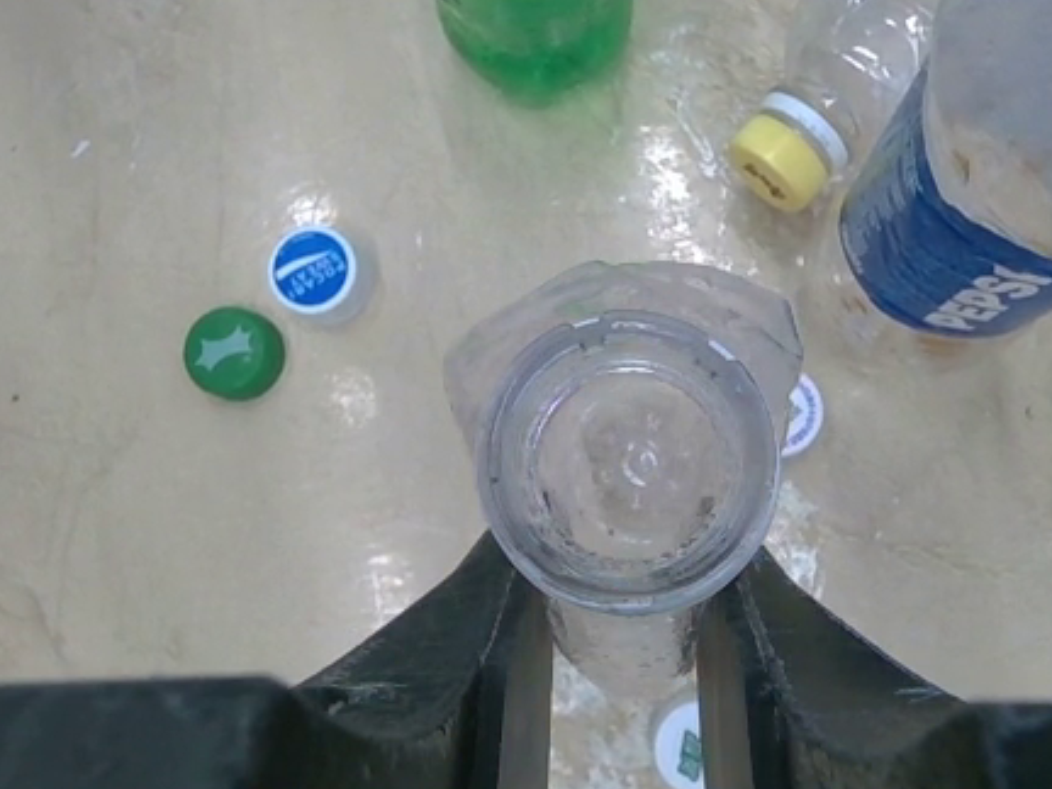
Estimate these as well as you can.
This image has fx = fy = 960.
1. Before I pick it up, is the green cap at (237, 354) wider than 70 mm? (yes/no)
No
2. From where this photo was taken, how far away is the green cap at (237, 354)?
About 30.3 cm
